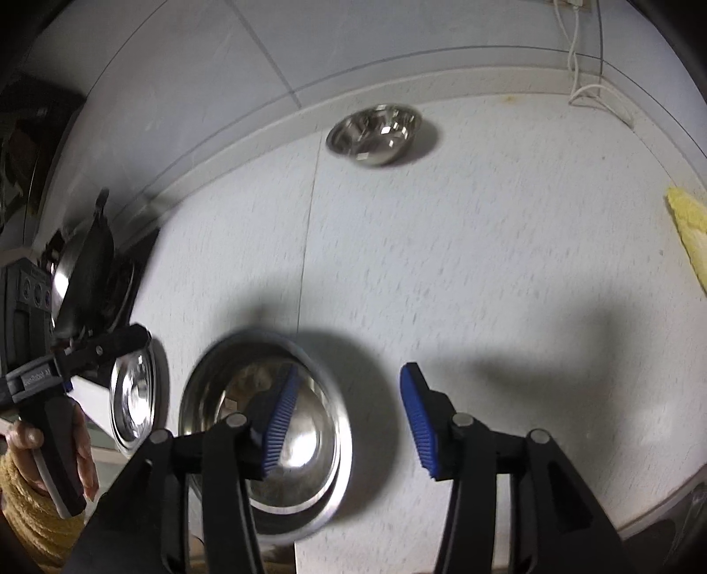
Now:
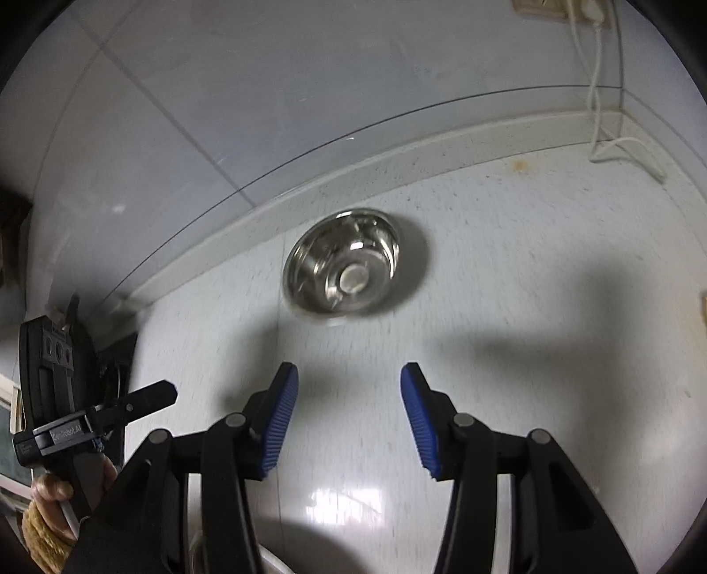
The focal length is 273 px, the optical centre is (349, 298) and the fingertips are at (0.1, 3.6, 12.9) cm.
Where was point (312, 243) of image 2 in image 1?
[355, 118]
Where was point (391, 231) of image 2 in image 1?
[413, 116]
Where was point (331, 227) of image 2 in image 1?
[369, 114]
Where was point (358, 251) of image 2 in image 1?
[385, 134]
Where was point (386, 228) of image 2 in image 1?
[409, 116]
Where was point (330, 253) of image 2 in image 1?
[367, 129]
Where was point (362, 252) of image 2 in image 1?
[389, 135]
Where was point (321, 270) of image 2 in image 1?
[358, 140]
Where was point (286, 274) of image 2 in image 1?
[330, 137]
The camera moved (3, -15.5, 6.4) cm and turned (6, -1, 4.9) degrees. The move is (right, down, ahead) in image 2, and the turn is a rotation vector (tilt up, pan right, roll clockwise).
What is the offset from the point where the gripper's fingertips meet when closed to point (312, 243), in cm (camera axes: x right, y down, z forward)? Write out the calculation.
Match in image 1: (355, 118)
Lens distortion: too large to triangulate
Depth by eye ≈ 28.9 cm
Right of the camera ≈ -4.0 cm
Down from the camera ≈ -6.0 cm
Offset = (right, down, depth) - fingertips = (-4.0, -6.0, 28.9) - (0.1, 3.6, 12.9) = (-4.1, -9.6, 16.0) cm
Between the fingers? no
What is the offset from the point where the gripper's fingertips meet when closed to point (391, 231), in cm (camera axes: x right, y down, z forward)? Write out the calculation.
Match in image 1: (413, 116)
Lens distortion: too large to triangulate
Depth by eye ≈ 24.8 cm
Right of the camera ≈ 4.0 cm
Down from the camera ≈ -6.3 cm
Offset = (right, down, depth) - fingertips = (4.0, -6.3, 24.8) - (0.1, 3.6, 12.9) = (3.9, -9.9, 11.9) cm
Between the fingers? no
